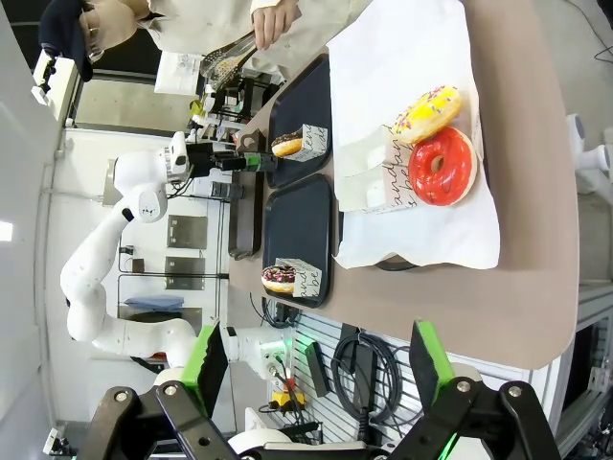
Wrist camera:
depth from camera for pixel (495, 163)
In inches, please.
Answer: 13in.
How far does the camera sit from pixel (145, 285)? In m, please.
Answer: I'd estimate 3.86m.
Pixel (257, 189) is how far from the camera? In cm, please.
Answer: The depth is 101cm.
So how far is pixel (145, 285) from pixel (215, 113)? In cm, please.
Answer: I get 229cm.
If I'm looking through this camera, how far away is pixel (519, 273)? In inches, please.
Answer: Roughly 12in from the viewpoint.
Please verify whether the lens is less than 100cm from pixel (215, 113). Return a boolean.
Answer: false
